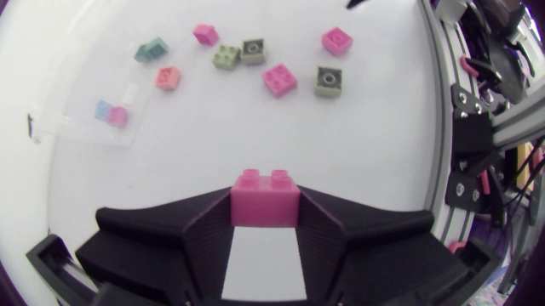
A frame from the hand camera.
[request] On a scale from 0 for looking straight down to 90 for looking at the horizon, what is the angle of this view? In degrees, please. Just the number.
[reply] 12
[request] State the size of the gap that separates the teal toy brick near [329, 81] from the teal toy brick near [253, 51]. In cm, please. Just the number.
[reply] 7.0
